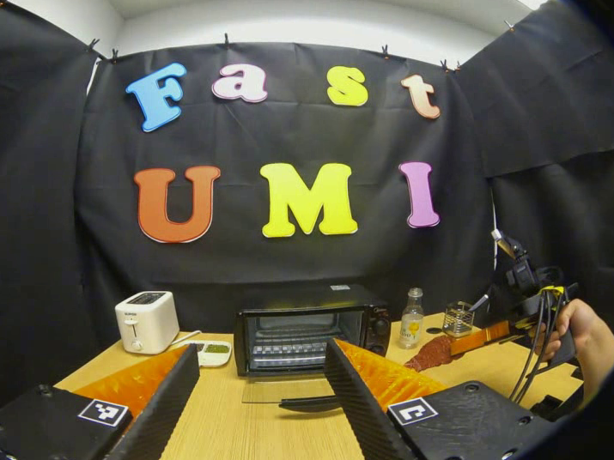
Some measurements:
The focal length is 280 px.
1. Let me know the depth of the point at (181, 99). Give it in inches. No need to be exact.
34
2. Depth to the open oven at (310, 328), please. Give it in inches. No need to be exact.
29
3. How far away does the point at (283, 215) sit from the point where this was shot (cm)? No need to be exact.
92
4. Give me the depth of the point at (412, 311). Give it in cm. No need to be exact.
64
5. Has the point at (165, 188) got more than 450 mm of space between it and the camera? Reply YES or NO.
YES
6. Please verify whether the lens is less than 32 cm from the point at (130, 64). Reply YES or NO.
NO
